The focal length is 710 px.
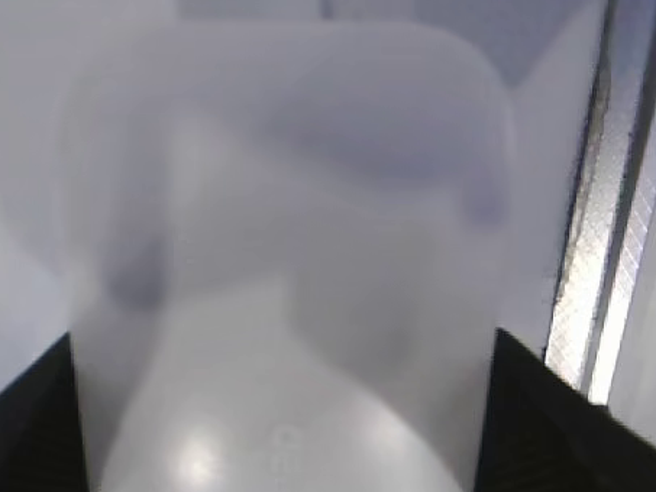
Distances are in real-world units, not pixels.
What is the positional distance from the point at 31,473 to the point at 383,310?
0.162 feet

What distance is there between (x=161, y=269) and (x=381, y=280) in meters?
0.03

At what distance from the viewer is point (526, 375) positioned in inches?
3.94

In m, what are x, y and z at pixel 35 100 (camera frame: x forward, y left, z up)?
(0.167, 0.070, 0.035)

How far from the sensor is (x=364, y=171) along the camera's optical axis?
0.309 feet

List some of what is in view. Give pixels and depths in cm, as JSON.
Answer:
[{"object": "white eraser", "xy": [287, 264], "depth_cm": 9.7}, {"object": "frame rail", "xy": [606, 190], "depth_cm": 17.0}]

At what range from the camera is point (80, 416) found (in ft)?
0.33

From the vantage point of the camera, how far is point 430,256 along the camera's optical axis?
9.9 cm

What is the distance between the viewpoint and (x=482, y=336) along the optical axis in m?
0.11

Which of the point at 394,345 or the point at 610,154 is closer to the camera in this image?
the point at 394,345

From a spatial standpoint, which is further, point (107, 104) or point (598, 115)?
point (598, 115)

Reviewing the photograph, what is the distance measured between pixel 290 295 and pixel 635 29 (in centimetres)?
10.1

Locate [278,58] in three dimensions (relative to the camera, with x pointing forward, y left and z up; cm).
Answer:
(9.1, 0.6, 2.4)

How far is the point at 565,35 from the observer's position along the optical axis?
0.15 meters

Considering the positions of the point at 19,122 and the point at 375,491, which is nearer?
the point at 375,491

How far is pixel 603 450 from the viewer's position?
0.274 ft

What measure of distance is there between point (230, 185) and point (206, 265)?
0.01 metres

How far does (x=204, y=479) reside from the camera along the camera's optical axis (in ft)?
0.35
